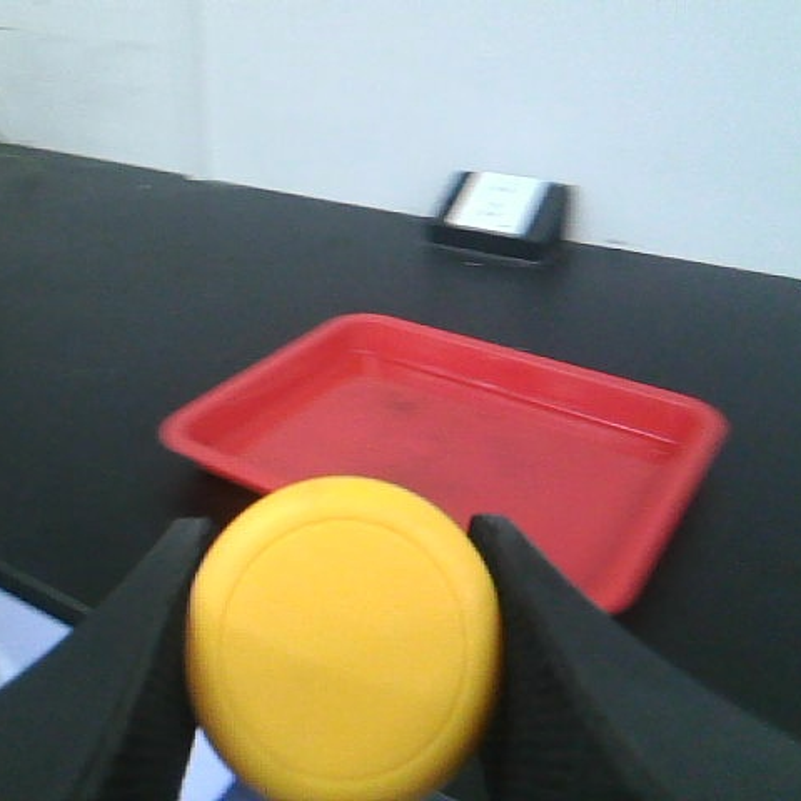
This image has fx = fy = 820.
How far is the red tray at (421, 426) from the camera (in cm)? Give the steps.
True size ≈ 33.4 cm
Edge pixels: (250, 367), (679, 515)
Size in pixels = √((679 - 250)² + (515 - 367)²) = 454 px
Depth = focal length × true size / size in pixels = 820 × 33.4 / 454 = 60.3 cm
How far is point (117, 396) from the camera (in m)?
0.692
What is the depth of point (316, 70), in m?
1.107
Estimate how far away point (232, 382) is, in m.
0.644
